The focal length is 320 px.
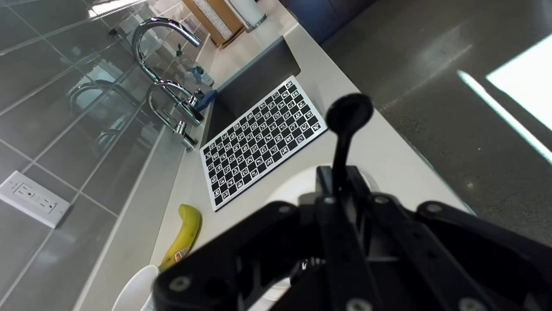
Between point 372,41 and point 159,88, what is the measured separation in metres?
2.38

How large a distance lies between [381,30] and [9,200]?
315.5 cm

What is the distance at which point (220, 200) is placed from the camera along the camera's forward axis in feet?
2.20

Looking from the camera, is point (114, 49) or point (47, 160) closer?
point (47, 160)

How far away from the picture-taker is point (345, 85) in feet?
2.28

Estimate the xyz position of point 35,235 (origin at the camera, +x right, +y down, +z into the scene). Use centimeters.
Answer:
(-40.7, 13.1, 53.1)

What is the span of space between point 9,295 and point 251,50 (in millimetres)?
1441

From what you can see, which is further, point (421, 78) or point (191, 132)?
point (421, 78)

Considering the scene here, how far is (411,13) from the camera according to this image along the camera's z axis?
2864 millimetres

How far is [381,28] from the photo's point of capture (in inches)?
119.67

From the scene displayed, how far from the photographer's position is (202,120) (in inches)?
50.50

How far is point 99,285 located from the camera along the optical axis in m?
0.58

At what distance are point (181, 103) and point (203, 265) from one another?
3.969ft

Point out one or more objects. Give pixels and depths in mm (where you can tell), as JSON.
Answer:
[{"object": "spoon", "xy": [350, 113]}, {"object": "checkered board", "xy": [265, 140], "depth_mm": 698}]

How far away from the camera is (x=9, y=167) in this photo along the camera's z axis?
0.56 meters

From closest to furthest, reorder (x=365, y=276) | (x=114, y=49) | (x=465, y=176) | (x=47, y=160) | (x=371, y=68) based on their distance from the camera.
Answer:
(x=365, y=276), (x=47, y=160), (x=114, y=49), (x=465, y=176), (x=371, y=68)

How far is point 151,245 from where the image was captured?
0.73m

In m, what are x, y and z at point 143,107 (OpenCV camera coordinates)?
(-0.461, -0.168, 1.083)
